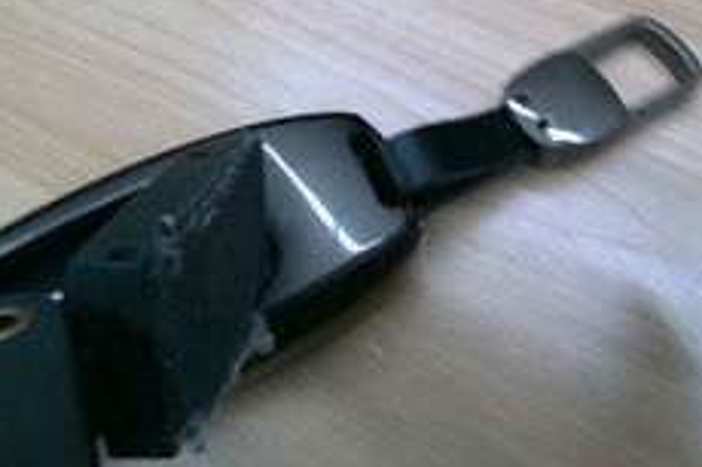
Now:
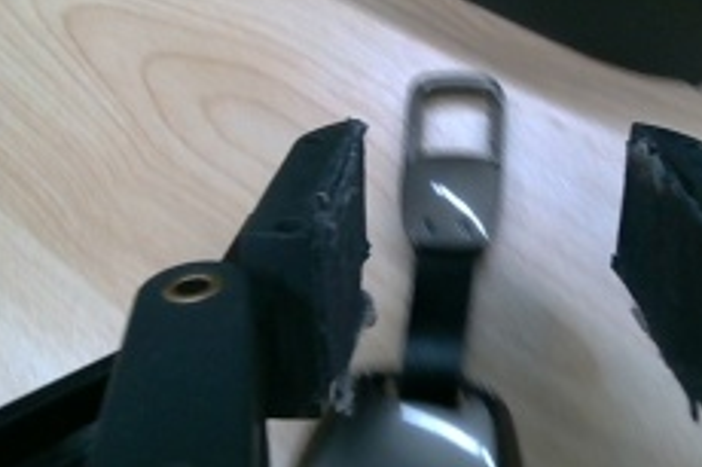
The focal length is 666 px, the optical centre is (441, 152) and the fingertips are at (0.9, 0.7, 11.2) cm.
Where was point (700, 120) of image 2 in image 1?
out of view
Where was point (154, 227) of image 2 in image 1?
[1, 75]
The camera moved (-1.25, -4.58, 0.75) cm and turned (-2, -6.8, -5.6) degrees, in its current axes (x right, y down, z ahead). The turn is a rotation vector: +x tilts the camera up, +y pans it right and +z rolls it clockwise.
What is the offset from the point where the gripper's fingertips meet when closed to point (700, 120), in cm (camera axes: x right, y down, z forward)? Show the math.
In image 1: out of view, so can't triangulate
Estimated depth ≈ 14.5 cm
Right of the camera = (x - centre x) · depth / focal length = (700 - 441) · 14.5 / 666 = 5.6 cm
Down from the camera = (y - centre y) · depth / focal length = (120 - 152) · 14.5 / 666 = -0.7 cm
From the fingertips = (right, down, depth) - fingertips = (5.6, -0.7, 14.5) - (0.9, 0.7, 11.2) = (4.7, -1.4, 3.3) cm
Would closing now pinch that exact spot? no
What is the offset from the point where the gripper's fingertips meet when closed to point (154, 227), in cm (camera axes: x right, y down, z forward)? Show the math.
In image 1: (1, 75)
Lens distortion: small
Without the rotation = (1, 75) rotated by (2, 6.8, 5.6) degrees = (114, 21)
Parallax in y = 21 - 227 = -206 px
Pixels from centre = 21 - 152 = -131 px
Depth = (focal length · move down - pixels from centre · move ahead) / parallax = (666 · (-4.58) - (-131) · 0.75) / (-206) = (-3050.28 - (-98.25)) / (-206) = -2952.03 / (-206) = 14.3 cm
Right of the camera = (x - centre x) · depth / focal length = (154 - 441) · 14.3 / 666 = -6.2 cm
Down from the camera = (y - centre y) · depth / focal length = (227 - 152) · 14.3 / 666 = 1.6 cm
From the fingertips = (right, down, depth) - fingertips = (-6.2, 1.6, 14.3) - (0.9, 0.7, 11.2) = (-7.1, 0.9, 3.1) cm
Would closing now pinch that exact spot? no
